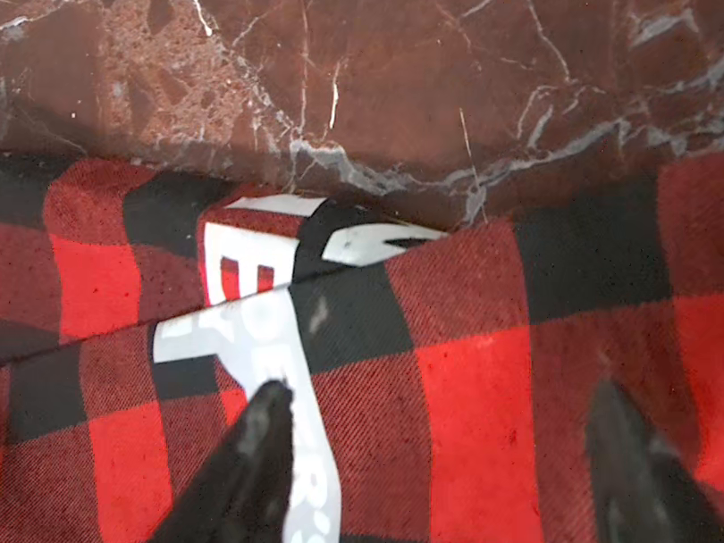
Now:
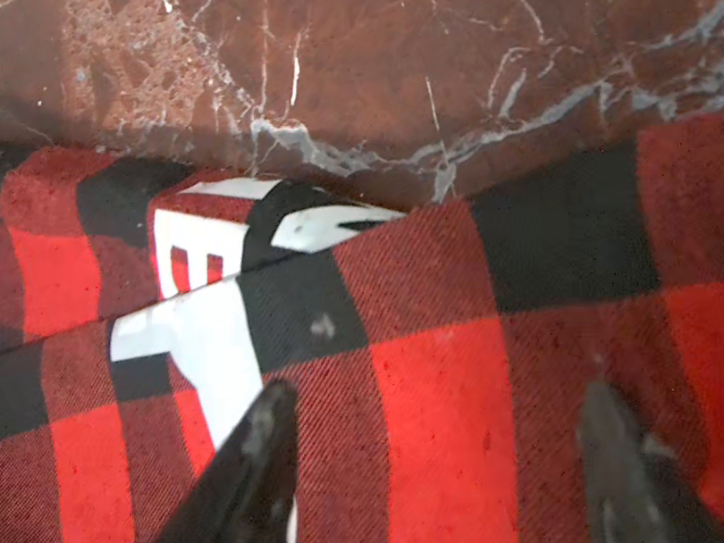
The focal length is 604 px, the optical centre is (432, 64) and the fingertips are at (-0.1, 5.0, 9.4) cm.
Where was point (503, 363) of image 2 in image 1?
[529, 365]
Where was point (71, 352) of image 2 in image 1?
[111, 353]
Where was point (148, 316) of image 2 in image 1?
[194, 321]
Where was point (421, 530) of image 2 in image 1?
[458, 513]
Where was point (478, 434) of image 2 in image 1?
[508, 428]
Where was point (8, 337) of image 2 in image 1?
[44, 338]
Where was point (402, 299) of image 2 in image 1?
[447, 308]
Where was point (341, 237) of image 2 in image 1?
[391, 252]
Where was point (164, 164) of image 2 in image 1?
[204, 178]
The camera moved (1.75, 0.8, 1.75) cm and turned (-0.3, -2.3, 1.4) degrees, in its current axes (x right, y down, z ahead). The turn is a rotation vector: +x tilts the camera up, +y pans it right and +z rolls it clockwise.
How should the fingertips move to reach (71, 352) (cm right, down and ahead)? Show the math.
Match in image 1: (111, 353)
Lens distortion: small
Corrected for the turn = (111, 353) rotated by (0.3, 2.3, -1.4) degrees = (149, 351)
Shift in x = 149 − 71 = 78 px
Pixels from centre = 149 − 432 = -283 px
Depth = (focal length × move right − pixels from centre × move ahead) / shift = (604 × 1.75 − (-283) × 1.75) / 78 = (1057 − (-495.25)) / 78 = 1552.25 / 78 = 19.9 cm
Right of the camera ≈ -11.8 cm
Down from the camera ≈ 8.9 cm
From the fingertips = (right, down, depth) − fingertips = (-11.8, 8.9, 19.9) − (-0.1, 5.0, 9.4) = (-11.7, 3.9, 10.5) cm
Between the fingers? no
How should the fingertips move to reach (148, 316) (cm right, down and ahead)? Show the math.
Match in image 1: (194, 321)
Lens distortion: small
Corrected for the turn = (194, 321) rotated by (0.3, 2.3, -1.4) degrees = (228, 319)
Shift in x = 228 − 148 = 80 px
Pixels from centre = 228 − 432 = -204 px
Depth = (focal length × move right − pixels from centre × move ahead) / shift = (604 × 1.75 − (-204) × 1.75) / 80 = (1057 − (-357)) / 80 = 1414 / 80 = 17.7 cm
Right of the camera ≈ -8.3 cm
Down from the camera ≈ 6.9 cm
From the fingertips = (right, down, depth) − fingertips = (-8.3, 6.9, 17.7) − (-0.1, 5.0, 9.4) = (-8.2, 1.9, 8.3) cm
Between the fingers? no
